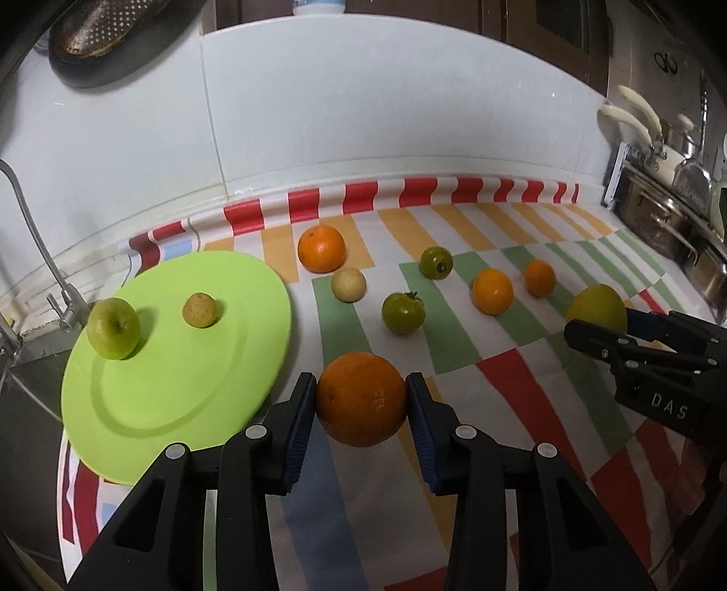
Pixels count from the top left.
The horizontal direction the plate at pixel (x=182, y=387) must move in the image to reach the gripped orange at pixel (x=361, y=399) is right.
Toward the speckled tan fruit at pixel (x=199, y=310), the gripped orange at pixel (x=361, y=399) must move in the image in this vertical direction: up.
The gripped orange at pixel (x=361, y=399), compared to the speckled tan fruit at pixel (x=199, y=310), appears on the right side in the image.
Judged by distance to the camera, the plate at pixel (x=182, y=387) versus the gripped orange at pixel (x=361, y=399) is farther.
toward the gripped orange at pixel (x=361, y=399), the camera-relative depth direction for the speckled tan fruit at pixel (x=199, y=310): closer
